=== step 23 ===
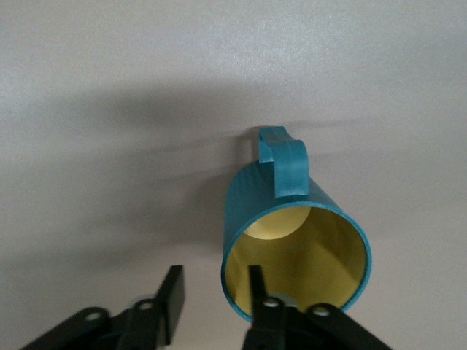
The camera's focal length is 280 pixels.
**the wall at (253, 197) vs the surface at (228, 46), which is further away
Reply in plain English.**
Of the pair the wall at (253, 197) and the surface at (228, 46), the one farther out is the surface at (228, 46).

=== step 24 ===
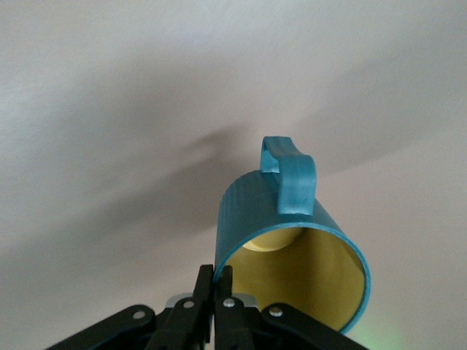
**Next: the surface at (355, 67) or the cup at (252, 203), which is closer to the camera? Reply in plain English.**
Between the surface at (355, 67) and the cup at (252, 203), the lens is nearest to the cup at (252, 203).

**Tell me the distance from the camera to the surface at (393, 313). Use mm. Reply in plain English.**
The camera's distance to the surface at (393, 313) comes out to 470 mm.

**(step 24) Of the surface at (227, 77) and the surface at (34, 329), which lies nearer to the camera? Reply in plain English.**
Checking the surface at (227, 77) against the surface at (34, 329), the one with less depth is the surface at (227, 77).

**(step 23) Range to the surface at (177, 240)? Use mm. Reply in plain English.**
Along the camera's viewing axis, the surface at (177, 240) is 252 mm out.

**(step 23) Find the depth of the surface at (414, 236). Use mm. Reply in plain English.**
Relative to the camera, the surface at (414, 236) sits at a depth of 258 mm.

